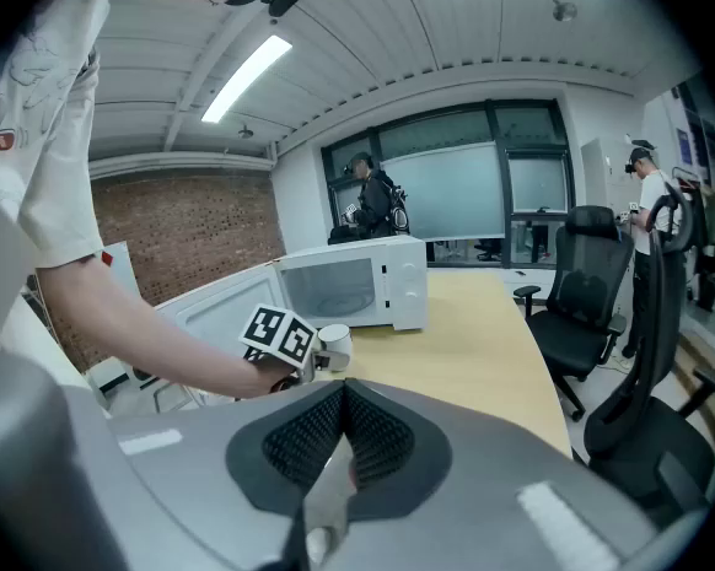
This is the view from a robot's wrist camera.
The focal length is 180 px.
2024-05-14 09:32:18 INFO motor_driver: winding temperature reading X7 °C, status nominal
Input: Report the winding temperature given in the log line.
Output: The winding temperature is X7 °C.
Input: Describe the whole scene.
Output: A person reaches across a light wooden table where a kitchen appliance stands with its door open. Behind it are two more people wearing caps or headgear, some black office chairs, large windows and a brick wall. A gripper fills the bottom of the view.
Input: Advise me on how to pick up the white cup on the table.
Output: Grip it gently around its sides or by its handle, and keep it upright in case there is something in it.
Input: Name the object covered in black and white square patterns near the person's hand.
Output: It is a cube with printed black and white marker patterns on its faces.
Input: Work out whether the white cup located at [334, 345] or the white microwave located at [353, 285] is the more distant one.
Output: white microwave
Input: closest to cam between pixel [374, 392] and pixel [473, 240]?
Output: pixel [374, 392]
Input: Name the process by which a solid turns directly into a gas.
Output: Sublimation
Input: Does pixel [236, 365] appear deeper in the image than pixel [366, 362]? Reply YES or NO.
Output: NO
